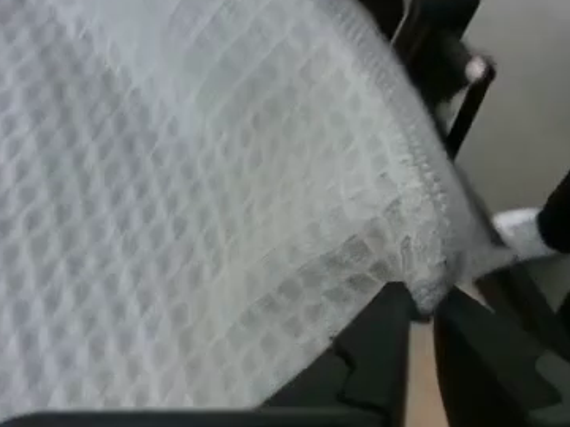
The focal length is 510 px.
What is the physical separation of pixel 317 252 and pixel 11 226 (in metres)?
0.080

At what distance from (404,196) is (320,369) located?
0.053 metres

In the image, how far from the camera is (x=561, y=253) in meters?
0.979

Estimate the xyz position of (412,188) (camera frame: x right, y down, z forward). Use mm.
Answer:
(28, -5, 110)

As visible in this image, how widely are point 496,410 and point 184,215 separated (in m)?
0.107

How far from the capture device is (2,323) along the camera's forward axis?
136mm

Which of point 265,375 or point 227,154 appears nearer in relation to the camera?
point 265,375

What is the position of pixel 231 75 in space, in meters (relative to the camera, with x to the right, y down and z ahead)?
(-0.014, -0.039, 0.151)

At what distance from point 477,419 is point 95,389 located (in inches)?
3.75

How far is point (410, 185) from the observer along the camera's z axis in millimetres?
110

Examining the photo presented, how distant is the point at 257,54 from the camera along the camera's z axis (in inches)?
5.71

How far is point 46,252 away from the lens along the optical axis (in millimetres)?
144

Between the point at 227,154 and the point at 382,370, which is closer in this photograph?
the point at 382,370

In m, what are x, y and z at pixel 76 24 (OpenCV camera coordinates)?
(-0.063, -0.058, 0.170)

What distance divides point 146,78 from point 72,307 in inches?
2.74

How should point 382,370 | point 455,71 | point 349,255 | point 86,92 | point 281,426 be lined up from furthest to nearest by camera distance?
point 86,92 > point 455,71 > point 349,255 > point 382,370 > point 281,426

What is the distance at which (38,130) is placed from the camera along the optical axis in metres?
0.157

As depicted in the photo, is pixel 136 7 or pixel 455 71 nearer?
pixel 455 71

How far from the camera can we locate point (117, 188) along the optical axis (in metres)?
0.152

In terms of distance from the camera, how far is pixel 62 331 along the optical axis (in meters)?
0.136

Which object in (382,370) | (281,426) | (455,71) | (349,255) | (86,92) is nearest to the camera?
(281,426)

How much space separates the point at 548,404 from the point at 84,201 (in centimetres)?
13.0

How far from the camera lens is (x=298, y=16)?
0.137 metres
